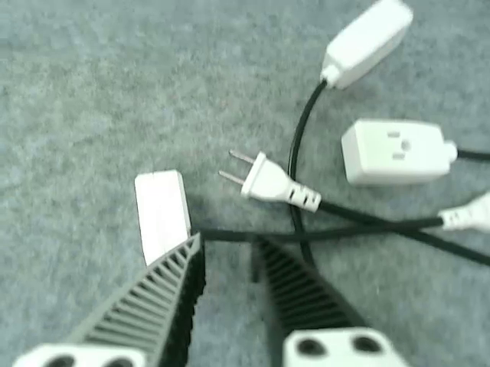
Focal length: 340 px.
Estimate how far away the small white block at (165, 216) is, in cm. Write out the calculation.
Actual span ≈ 2.1 cm
Opposite edges: (139, 220), (188, 213)
Span in pixels = sqrt((188 - 139)^2 + (220 - 213)^2) = 49 px
Depth = focal length * actual span / span in pixels = 340 * 2.1 / 49 = 14.6 cm
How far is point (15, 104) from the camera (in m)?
0.199
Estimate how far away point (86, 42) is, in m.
0.215
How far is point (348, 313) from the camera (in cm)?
8.5
